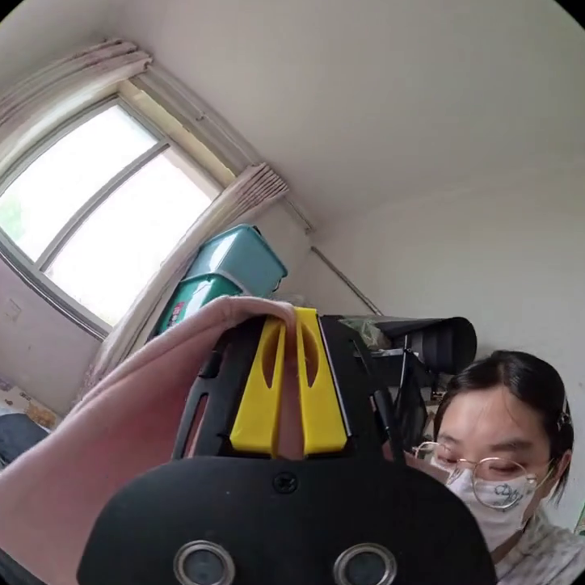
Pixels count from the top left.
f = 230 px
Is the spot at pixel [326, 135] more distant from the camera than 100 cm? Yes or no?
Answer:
Yes.
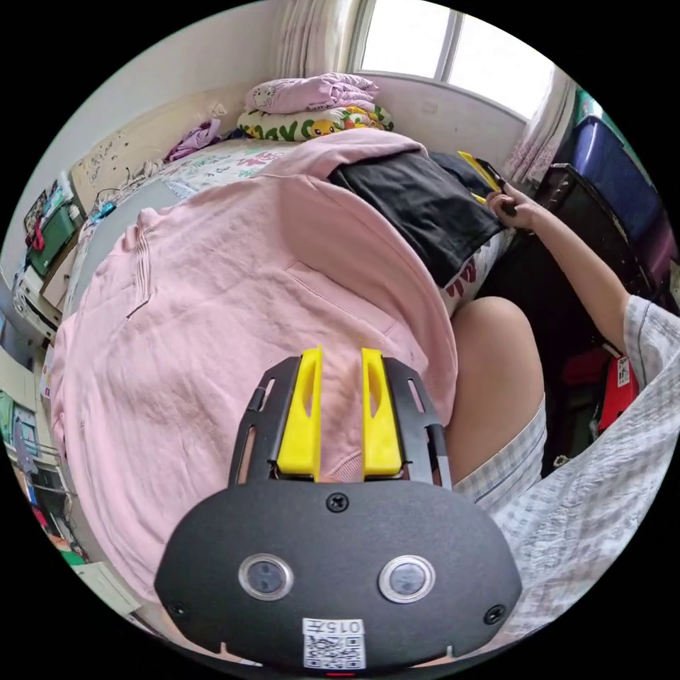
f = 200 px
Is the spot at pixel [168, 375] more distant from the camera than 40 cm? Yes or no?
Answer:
No.
